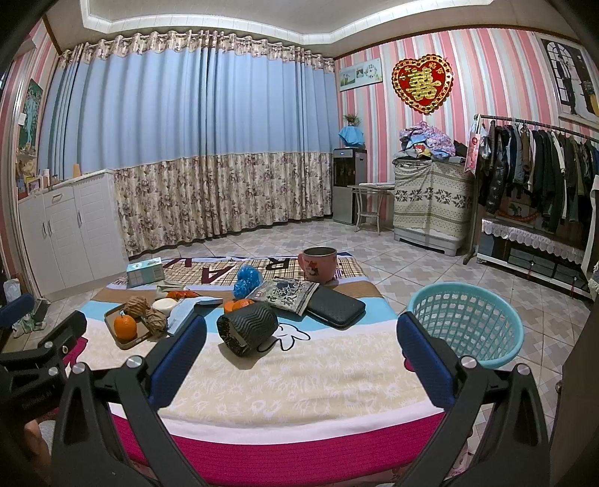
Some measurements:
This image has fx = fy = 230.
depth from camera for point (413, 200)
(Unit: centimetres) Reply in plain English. Relative to the camera, point (413, 200) sits at a depth of 206 centimeters.
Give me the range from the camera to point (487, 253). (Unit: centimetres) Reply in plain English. The range from the camera to point (487, 253) is 160 centimeters.
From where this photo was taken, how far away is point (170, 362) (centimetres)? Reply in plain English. In this image, the depth of point (170, 362) is roughly 7 centimeters.
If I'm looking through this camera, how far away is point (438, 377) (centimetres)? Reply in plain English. Point (438, 377) has a depth from the camera of 6 centimeters.
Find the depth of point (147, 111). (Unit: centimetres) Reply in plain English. The camera's distance to point (147, 111) comes out to 171 centimeters.
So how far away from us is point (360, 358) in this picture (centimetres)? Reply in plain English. From where the picture was taken, point (360, 358) is about 30 centimeters away.
